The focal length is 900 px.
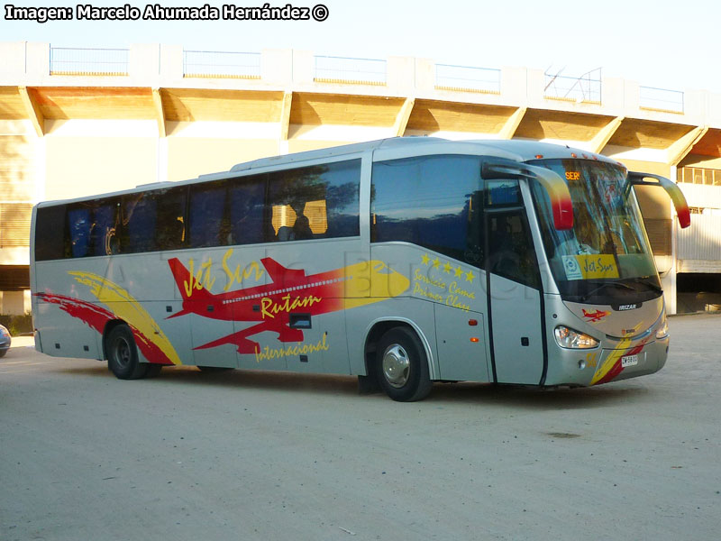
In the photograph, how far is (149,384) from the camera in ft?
51.1

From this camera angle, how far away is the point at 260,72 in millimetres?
30312

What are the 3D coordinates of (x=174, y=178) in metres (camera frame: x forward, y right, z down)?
(30.67, -6.32, -3.11)

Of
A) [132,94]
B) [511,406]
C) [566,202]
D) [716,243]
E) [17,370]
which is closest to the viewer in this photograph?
[566,202]

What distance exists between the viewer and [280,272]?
1341 cm

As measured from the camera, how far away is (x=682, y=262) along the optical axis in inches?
1454

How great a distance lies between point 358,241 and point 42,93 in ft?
70.8

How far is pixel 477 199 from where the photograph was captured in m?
11.0

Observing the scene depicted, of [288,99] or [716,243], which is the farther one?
[716,243]

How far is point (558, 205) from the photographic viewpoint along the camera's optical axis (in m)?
9.27

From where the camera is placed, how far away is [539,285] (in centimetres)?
1045

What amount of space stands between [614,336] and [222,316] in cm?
654

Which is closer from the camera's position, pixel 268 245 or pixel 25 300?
pixel 268 245

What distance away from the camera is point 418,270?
456 inches

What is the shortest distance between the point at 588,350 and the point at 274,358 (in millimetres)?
5134

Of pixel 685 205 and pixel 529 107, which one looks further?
pixel 529 107

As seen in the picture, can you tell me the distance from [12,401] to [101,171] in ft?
64.1

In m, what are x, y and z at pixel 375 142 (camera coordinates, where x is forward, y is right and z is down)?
(12.56, 0.21, -1.79)

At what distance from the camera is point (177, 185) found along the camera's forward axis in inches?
607

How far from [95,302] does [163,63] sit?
15.0m

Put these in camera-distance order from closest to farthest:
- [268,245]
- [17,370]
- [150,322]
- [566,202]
1. [566,202]
2. [268,245]
3. [150,322]
4. [17,370]

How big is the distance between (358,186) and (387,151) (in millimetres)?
643

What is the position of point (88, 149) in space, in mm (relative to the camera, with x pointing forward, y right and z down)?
(31266, -9402, -4194)
